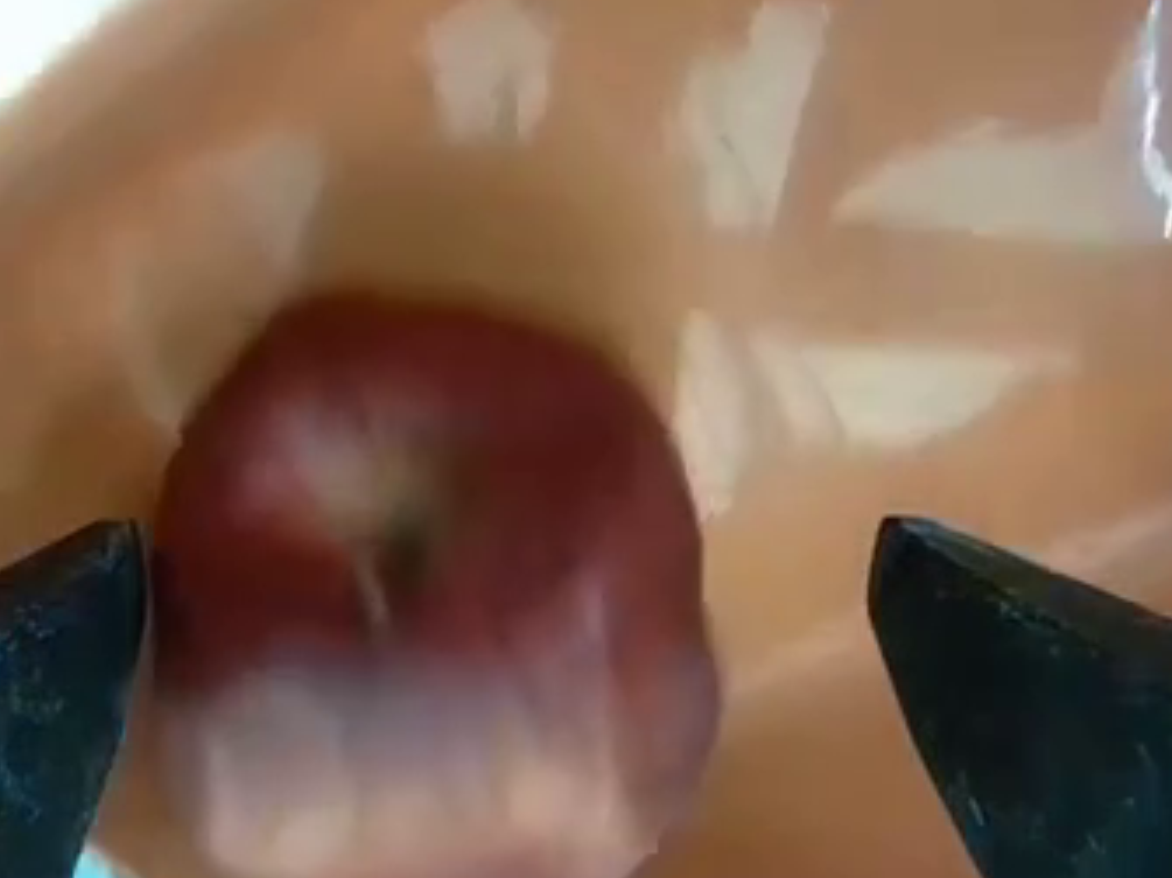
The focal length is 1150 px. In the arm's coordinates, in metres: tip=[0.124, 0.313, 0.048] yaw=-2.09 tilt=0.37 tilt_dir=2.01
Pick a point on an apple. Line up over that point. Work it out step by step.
Apple: pixel (439, 683)
Spot straight below the gripper: (540, 590)
Offset right in the picture ≈ -0.008 m
Offset up in the picture ≈ -0.008 m
Picture right, in the arm's axes = (cos(yaw), sin(yaw)) = (cos(-2.09), sin(-2.09)) = (-0.496, -0.868)
Picture up, in the arm's axes = (-sin(yaw), cos(yaw)) = (0.868, -0.496)
Move = offset right · picture right + offset up · picture up = -0.008 · (-0.496, -0.868) + (-0.008) · (0.868, -0.496) = (-0.003, 0.011) m
Goal = tip + move = (0.124, 0.313) + (-0.003, 0.011) = (0.121, 0.324) m
Distance to move = √((-0.003)² + 0.011²) = 0.011 m
Lined up before moving (within 0.02 m)? 0.011 < 0.02, so yes
